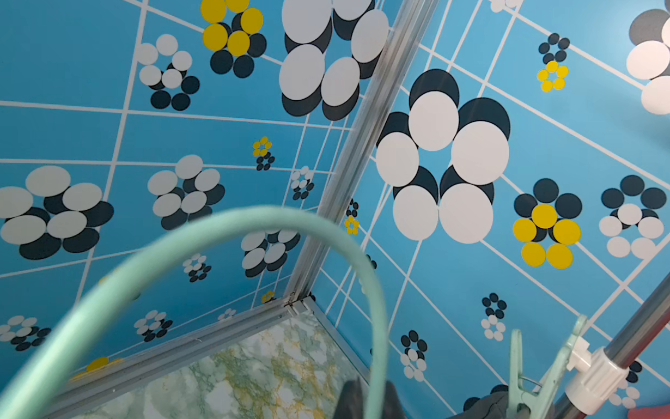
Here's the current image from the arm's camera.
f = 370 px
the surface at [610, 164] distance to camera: 0.442 m.
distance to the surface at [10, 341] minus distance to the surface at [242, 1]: 0.070 m.
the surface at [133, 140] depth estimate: 0.425 m.
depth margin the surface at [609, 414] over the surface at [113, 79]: 0.100 m.
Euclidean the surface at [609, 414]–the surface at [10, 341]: 0.768 m.
